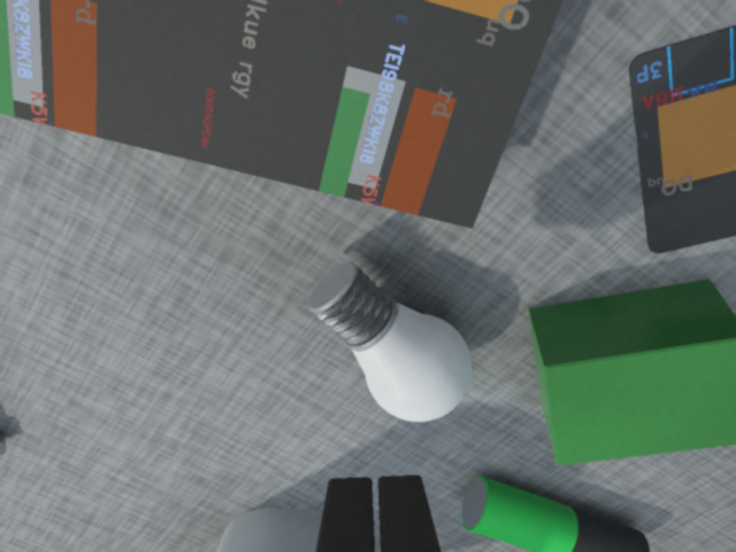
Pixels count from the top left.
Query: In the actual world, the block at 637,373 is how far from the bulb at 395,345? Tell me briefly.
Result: Estimated: 0.061 m.
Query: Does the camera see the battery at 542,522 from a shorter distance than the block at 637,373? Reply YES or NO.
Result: NO.
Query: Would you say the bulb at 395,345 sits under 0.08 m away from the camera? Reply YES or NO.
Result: NO.
